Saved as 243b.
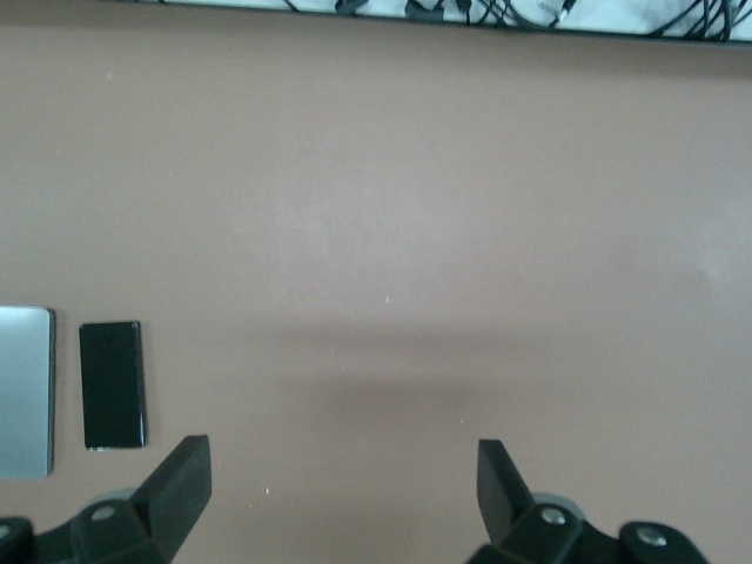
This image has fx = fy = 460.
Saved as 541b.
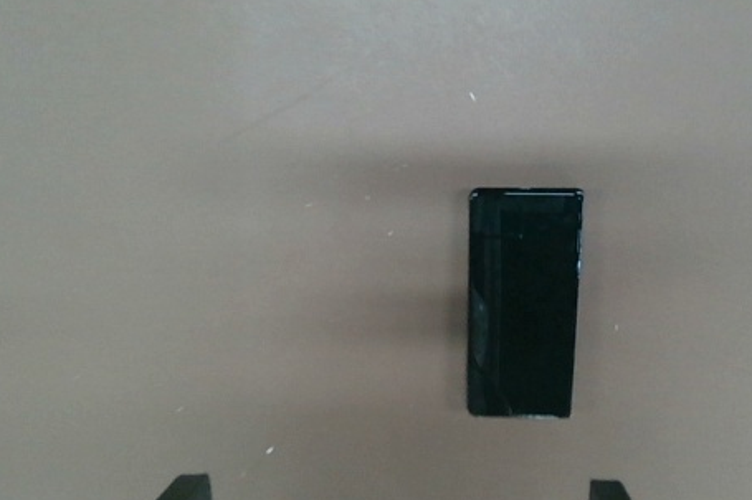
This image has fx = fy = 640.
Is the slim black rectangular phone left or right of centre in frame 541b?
right
